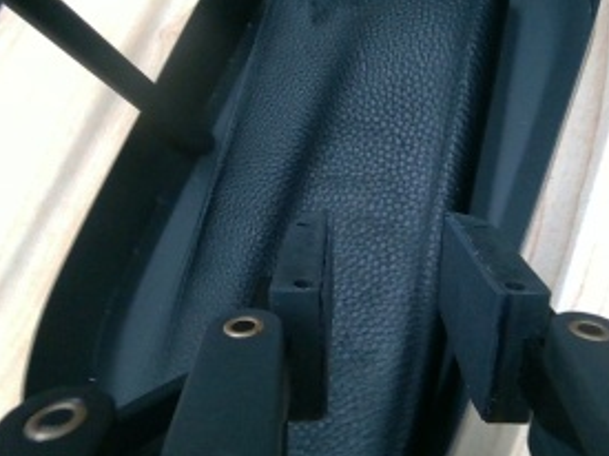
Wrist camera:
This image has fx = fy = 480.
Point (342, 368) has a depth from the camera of 0.146 metres.
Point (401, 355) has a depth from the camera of 0.141 metres.
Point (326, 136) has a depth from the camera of 0.176 metres.
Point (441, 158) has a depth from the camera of 0.156 metres.
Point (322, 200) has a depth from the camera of 0.169 metres.
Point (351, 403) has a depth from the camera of 0.142 metres.
